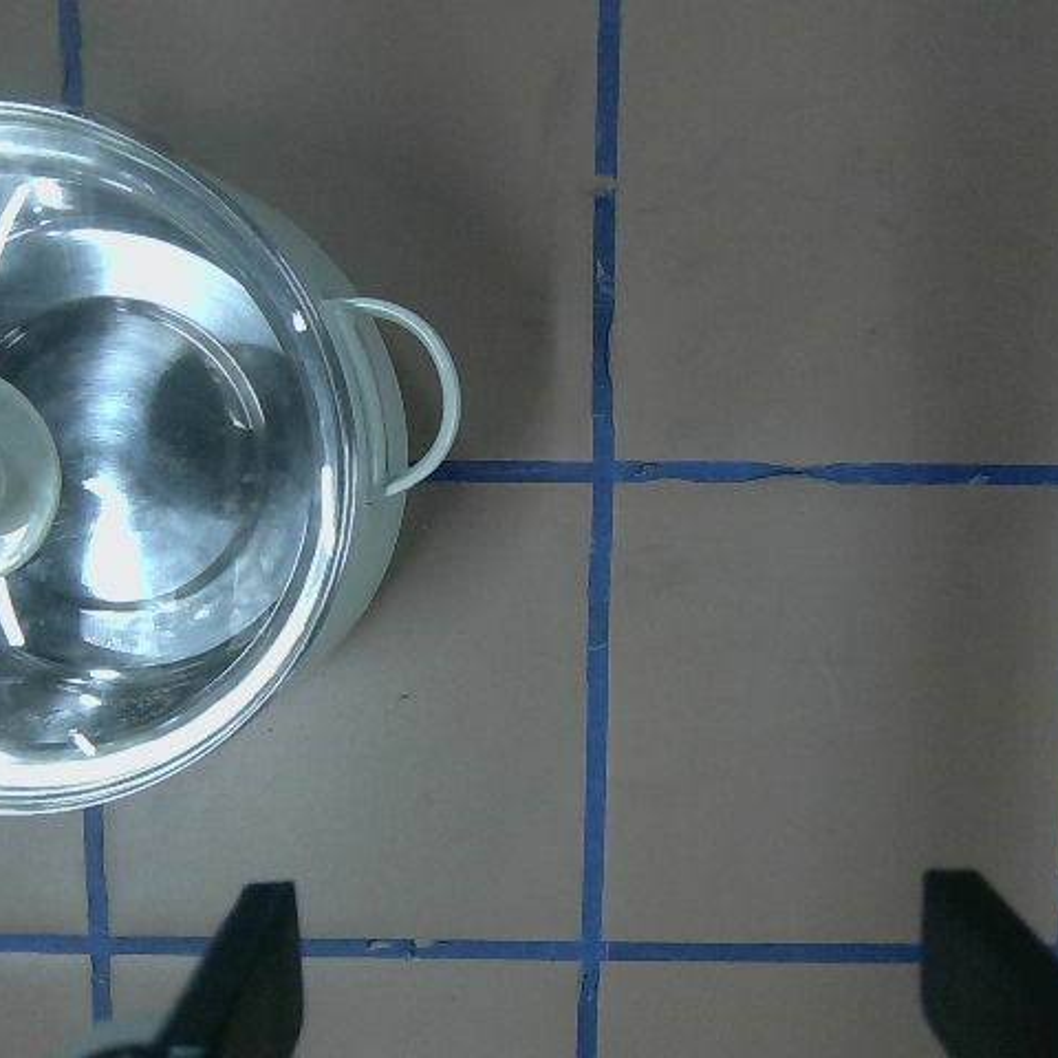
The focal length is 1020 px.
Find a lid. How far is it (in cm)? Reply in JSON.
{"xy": [150, 439], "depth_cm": 42.5}
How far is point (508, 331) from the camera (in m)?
0.47
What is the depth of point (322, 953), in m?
0.50
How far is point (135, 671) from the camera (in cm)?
42.6
